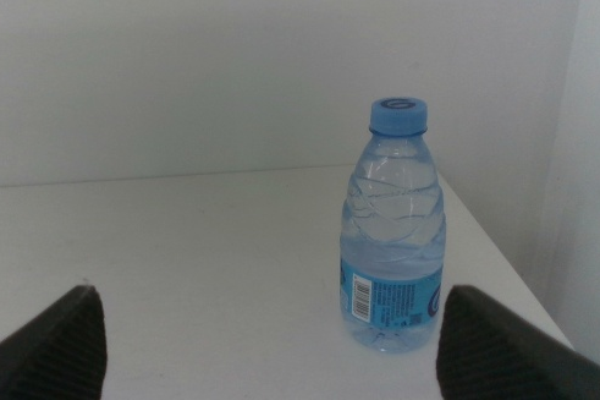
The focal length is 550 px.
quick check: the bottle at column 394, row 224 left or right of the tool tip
right
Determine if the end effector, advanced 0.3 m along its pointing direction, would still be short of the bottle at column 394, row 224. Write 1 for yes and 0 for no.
0
